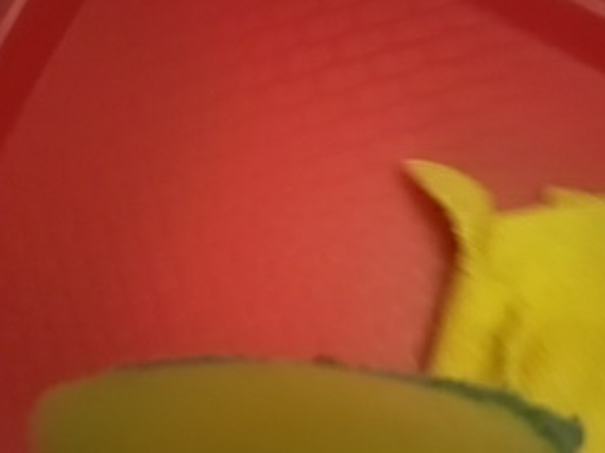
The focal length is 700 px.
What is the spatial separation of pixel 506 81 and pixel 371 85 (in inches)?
1.70

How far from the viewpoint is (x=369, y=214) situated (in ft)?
0.71

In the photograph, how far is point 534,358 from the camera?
201 mm

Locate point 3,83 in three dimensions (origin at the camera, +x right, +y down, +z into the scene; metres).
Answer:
(-0.093, -0.044, 0.229)

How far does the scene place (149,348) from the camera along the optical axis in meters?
0.21

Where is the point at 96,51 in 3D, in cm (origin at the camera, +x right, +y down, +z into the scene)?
(-6.5, -5.5, 23.2)

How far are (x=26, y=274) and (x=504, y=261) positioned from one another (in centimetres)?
14.6

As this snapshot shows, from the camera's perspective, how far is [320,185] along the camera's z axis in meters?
0.22

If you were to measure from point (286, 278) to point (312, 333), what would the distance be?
0.060ft

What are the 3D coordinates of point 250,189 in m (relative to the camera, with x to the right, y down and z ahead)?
(-0.016, -0.011, 0.220)

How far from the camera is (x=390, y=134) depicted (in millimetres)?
220

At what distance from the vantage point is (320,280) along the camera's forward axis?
21.3 cm

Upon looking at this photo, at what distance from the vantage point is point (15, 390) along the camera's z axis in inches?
8.50

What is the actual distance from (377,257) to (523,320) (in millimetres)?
48

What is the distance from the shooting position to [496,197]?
8.43 inches

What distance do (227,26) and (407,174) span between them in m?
0.07

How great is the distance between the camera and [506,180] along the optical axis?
21.5 cm

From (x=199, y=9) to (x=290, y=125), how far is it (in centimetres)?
4.8
